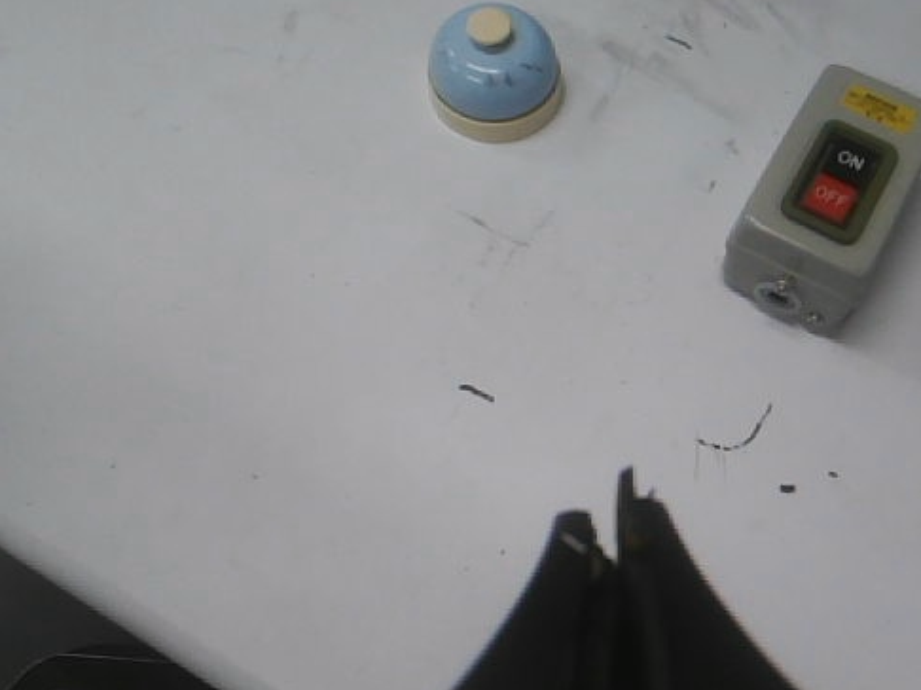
[request] Let me know the depth of the grey switch box near (815, 224). I need it in centimeters. Roughly is fine. Write numbers in words.
[reply] Thirty-six centimetres.
[request] How much is the width of the grey switch box near (815, 224), in centimeters? Roughly is fine. Write numbers in words.
[reply] Five centimetres.
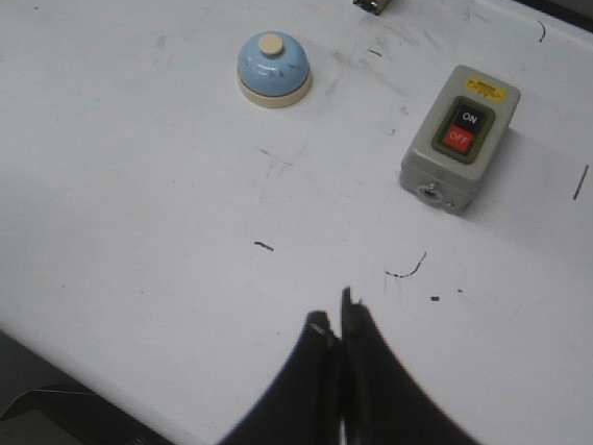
[request] Let me know the depth of the grey switch box near (448, 157). I need it in centimeters. Roughly is fine. Write numbers in words.
[reply] Thirty-six centimetres.
